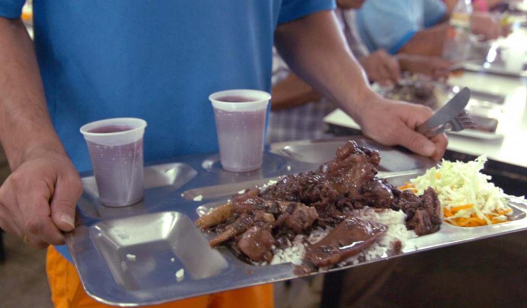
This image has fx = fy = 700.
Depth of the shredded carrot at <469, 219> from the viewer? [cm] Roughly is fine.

68

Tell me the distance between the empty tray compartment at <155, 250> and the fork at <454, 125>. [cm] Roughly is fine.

38

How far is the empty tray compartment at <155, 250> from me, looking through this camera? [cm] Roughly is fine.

63

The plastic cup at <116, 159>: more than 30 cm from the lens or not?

yes

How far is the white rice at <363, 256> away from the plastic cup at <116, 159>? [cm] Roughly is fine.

25

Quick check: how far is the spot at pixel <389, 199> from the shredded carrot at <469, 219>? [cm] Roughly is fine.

8

